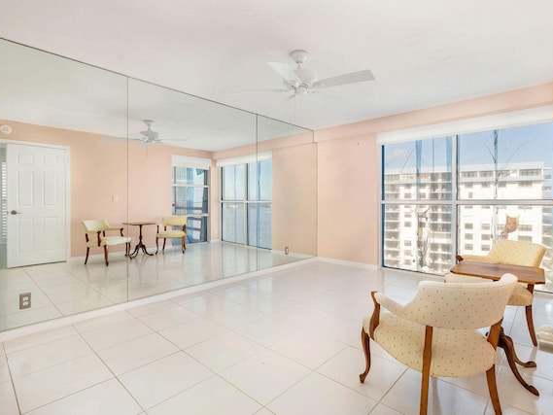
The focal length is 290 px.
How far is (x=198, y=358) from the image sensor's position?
2.39 metres

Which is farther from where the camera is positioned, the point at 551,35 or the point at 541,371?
the point at 551,35

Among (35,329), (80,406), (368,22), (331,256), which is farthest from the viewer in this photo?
(331,256)

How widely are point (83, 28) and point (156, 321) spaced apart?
2.84 m

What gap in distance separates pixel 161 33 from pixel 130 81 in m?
1.12

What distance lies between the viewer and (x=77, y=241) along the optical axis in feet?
10.4

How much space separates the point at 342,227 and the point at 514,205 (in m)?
2.68

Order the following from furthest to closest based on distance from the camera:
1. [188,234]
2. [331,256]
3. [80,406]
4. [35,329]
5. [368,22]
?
1. [331,256]
2. [188,234]
3. [35,329]
4. [368,22]
5. [80,406]

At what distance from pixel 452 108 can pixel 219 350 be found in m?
4.46

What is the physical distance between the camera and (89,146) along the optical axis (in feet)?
10.6

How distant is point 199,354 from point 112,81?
3077mm

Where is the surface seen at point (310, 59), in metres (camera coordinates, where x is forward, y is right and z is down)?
(3.03, 0.36, -1.55)

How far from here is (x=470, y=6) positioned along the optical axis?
7.21 feet

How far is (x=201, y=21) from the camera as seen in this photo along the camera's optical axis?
96.3 inches

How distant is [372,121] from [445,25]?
2.66 meters

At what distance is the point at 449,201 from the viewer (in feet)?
14.4

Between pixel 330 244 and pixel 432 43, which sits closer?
pixel 432 43

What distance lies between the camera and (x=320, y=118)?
5.14 meters

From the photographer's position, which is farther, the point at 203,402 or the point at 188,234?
the point at 188,234

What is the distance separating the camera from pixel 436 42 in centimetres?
268

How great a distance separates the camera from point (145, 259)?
3.63m

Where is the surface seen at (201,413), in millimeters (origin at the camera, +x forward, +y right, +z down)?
(1793, -456, 1265)

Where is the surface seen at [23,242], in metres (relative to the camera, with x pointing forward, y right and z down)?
(2.90, -2.44, 0.34)
